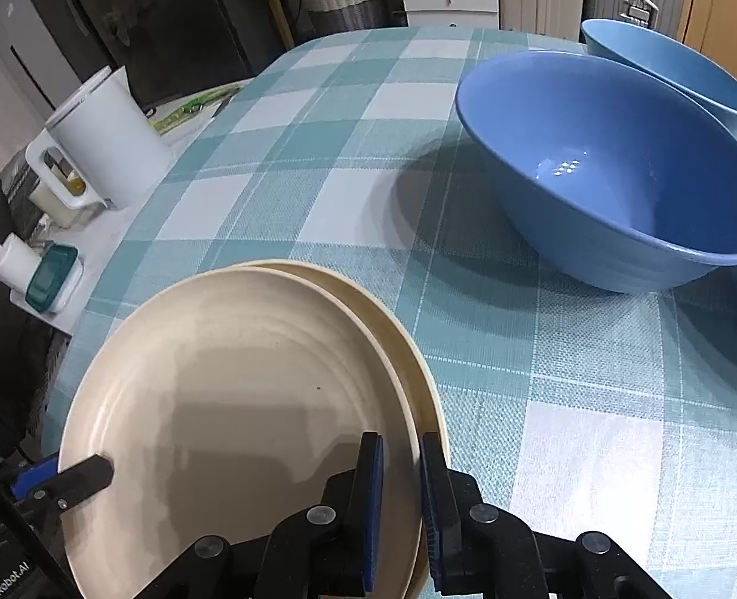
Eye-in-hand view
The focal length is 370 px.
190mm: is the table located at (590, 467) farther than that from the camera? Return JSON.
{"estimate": false}
